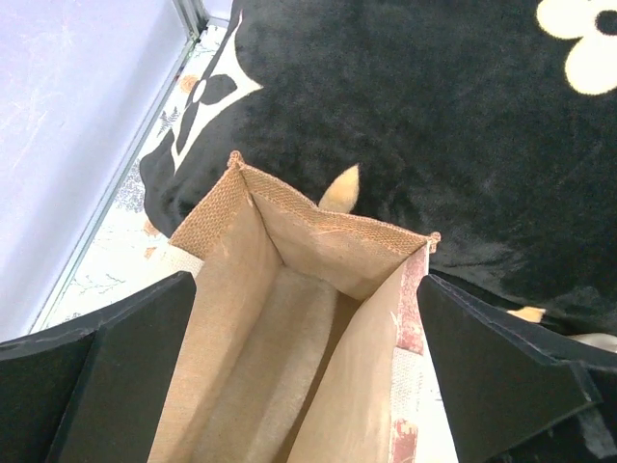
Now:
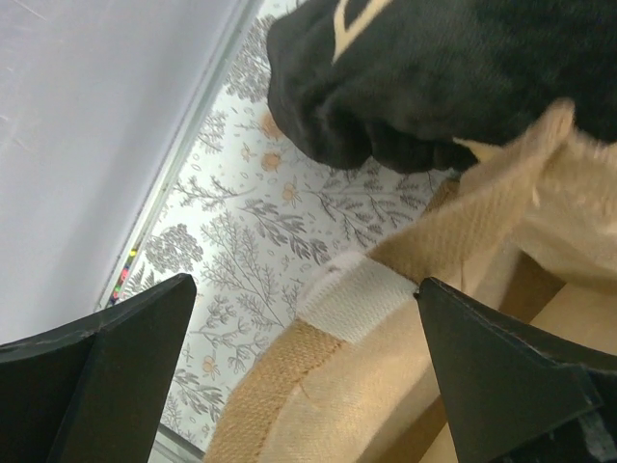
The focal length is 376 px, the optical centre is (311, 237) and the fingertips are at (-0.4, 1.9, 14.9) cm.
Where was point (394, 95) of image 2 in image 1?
[211, 188]
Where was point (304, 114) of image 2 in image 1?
[164, 210]
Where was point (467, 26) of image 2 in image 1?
[230, 145]
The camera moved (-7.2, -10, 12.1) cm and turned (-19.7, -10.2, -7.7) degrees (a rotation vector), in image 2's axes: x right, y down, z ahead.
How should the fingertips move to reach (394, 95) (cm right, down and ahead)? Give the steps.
Match in image 1: (211, 188)
Lens distortion: small
With the camera's turn undone = (211, 188) rotated by (19.7, 10.2, 7.7) degrees = (290, 38)
Disparity in x = 290 - 394 = -104 px
Pixels from centre = 290 - 311 = -21 px
Depth = (focal length * move right - pixels from centre * move ahead) / disparity = (376 * (-7.2) - (-21) * 12.1) / (-104) = (-2707.2 - (-254.1)) / (-104) = -2453.1 / (-104) = 23.6 cm
Right of the camera = (x - centre x) * depth / focal length = (394 - 311) * 23.6 / 376 = 5.2 cm
Down from the camera = (y - centre y) * depth / focal length = (95 - 237) * 23.6 / 376 = -8.9 cm
From the fingertips = (right, down, depth) - fingertips = (5.2, -8.9, 23.6) - (-0.4, 1.9, 14.9) = (5.6, -10.8, 8.7) cm
Would the fingertips close on that exact spot? no
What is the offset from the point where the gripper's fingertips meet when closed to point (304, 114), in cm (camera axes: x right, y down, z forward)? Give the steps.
Match in image 1: (164, 210)
Lens distortion: small
With the camera's turn undone = (164, 210) rotated by (19.7, 10.2, 7.7) degrees = (241, 60)
Disparity in x = 241 - 304 = -63 px
Pixels from centre = 241 - 311 = -70 px
Depth = (focal length * move right - pixels from centre * move ahead) / disparity = (376 * (-7.2) - (-70) * 12.1) / (-63) = (-2707.2 - (-847)) / (-63) = -1860.2 / (-63) = 29.5 cm
Right of the camera = (x - centre x) * depth / focal length = (304 - 311) * 29.5 / 376 = -0.5 cm
Down from the camera = (y - centre y) * depth / focal length = (114 - 237) * 29.5 / 376 = -9.7 cm
From the fingertips = (right, down, depth) - fingertips = (-0.5, -9.7, 29.5) - (-0.4, 1.9, 14.9) = (-0.1, -11.6, 14.6) cm
Would the fingertips close on that exact spot? no
